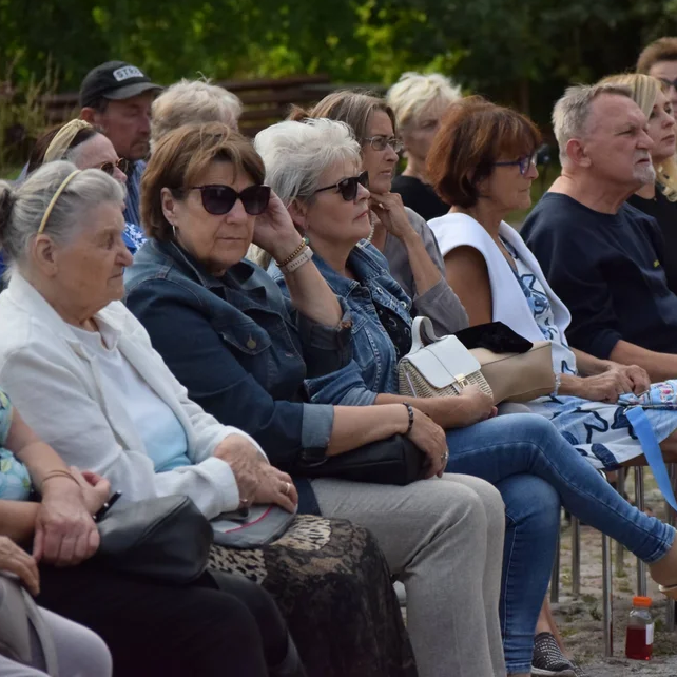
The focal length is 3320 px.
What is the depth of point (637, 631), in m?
10.359
